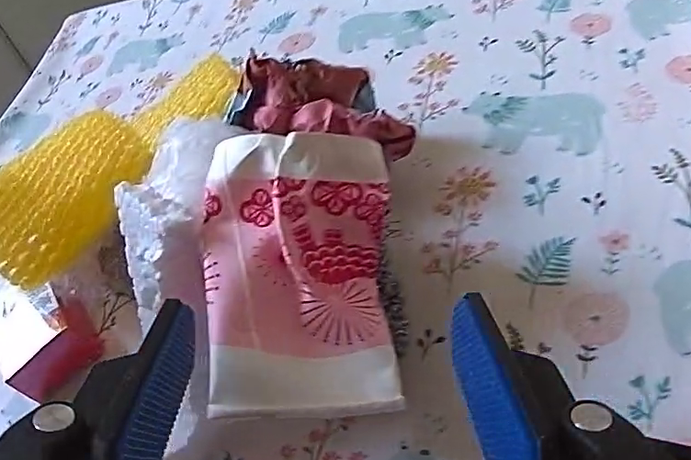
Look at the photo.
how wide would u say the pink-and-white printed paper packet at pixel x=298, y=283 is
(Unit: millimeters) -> 50 mm.
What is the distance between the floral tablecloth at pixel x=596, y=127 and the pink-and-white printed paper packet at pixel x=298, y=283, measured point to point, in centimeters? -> 15.6 cm.
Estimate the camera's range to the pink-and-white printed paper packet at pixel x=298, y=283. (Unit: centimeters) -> 15.0 cm.
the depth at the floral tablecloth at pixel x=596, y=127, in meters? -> 0.228 m.
